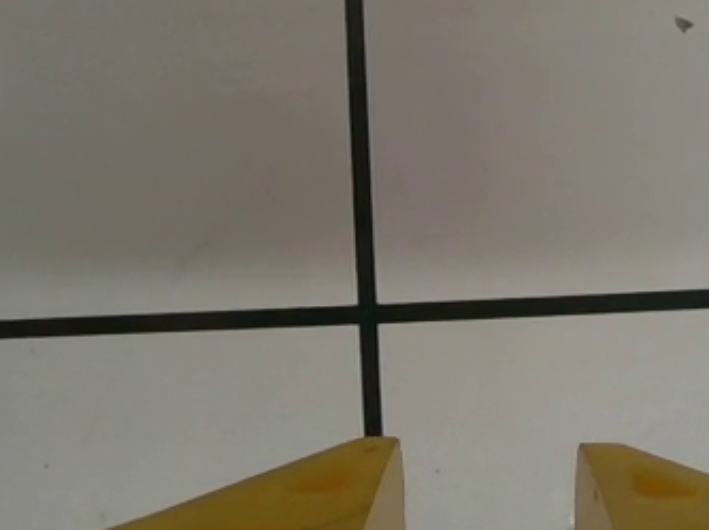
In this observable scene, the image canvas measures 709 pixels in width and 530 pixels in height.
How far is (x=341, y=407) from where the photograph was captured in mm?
179

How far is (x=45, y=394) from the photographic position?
0.191 m

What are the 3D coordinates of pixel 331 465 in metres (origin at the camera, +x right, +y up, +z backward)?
(-0.002, -0.019, -0.086)

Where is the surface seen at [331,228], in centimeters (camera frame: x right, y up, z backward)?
(-0.4, 0.8, -17.7)

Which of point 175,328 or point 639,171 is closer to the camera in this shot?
point 639,171

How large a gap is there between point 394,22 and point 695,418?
10.1cm

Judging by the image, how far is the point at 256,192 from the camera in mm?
180

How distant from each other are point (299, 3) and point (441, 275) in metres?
0.064

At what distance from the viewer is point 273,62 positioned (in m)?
0.177

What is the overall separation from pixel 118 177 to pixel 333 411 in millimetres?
67

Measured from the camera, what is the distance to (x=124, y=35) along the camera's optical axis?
18.3 cm

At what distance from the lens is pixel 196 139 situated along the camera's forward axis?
0.595ft

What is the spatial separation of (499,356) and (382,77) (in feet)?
0.204

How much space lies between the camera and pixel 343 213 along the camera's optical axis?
176 mm

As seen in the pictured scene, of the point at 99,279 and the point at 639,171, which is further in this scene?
the point at 99,279

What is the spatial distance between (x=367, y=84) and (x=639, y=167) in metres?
0.059

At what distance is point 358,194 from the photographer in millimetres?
175

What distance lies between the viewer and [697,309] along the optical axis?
0.537ft

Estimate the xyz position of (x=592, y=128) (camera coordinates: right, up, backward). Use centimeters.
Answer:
(4.8, 2.8, -16.5)

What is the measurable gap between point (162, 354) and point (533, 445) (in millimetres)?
79
